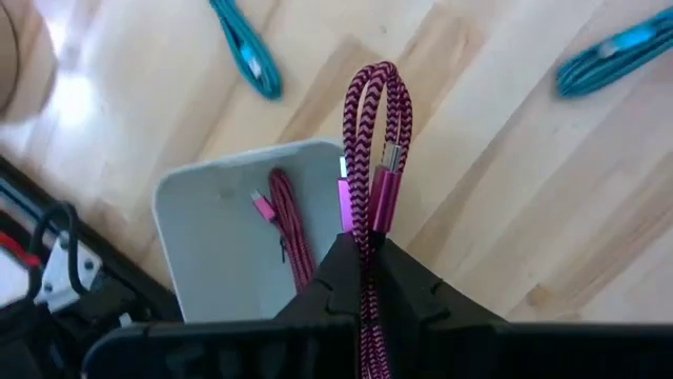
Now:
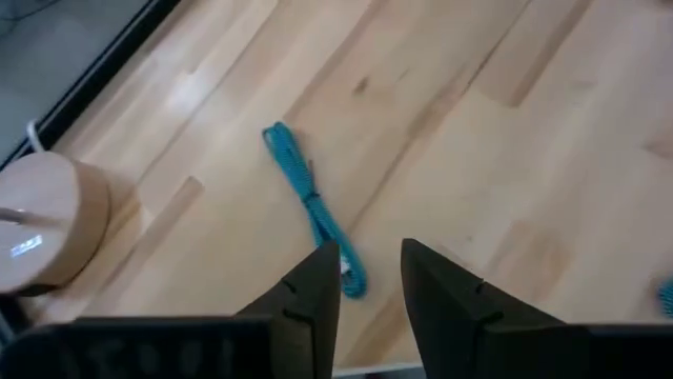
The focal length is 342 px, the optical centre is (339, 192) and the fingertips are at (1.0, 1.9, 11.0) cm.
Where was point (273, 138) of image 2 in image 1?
out of view
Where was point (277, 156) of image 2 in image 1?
out of view
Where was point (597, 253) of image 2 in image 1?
[512, 33]
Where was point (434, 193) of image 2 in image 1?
out of view
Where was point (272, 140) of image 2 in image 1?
out of view
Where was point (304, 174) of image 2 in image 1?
out of view
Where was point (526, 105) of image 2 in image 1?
out of view
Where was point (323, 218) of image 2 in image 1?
[234, 20]
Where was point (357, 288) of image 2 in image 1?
[270, 91]
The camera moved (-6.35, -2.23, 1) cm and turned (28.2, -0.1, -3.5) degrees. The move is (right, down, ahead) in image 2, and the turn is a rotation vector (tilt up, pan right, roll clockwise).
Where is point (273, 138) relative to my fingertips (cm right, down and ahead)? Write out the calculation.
Match in image 1: out of view, so can't triangulate
Estimated depth ≈ 31.0 cm
Right of the camera = (x − centre x) × depth / focal length = (273 − 339) × 31.0 / 342 = -6.0 cm
Down from the camera = (y − centre y) × depth / focal length = (138 − 192) × 31.0 / 342 = -4.9 cm
Offset = (right, down, depth) − fingertips = (-6.0, -4.9, 31.0) − (1.0, 1.9, 11.0) = (-7.0, -6.8, 20.0) cm
Between the fingers? no
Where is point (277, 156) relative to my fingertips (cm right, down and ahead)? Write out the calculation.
Match in image 1: out of view, so can't triangulate
Estimated depth ≈ 30.4 cm
Right of the camera = (x − centre x) × depth / focal length = (277 − 339) × 30.4 / 342 = -5.5 cm
Down from the camera = (y − centre y) × depth / focal length = (156 − 192) × 30.4 / 342 = -3.2 cm
Offset = (right, down, depth) − fingertips = (-5.5, -3.2, 30.4) − (1.0, 1.9, 11.0) = (-6.5, -5.1, 19.4) cm
Between the fingers? no
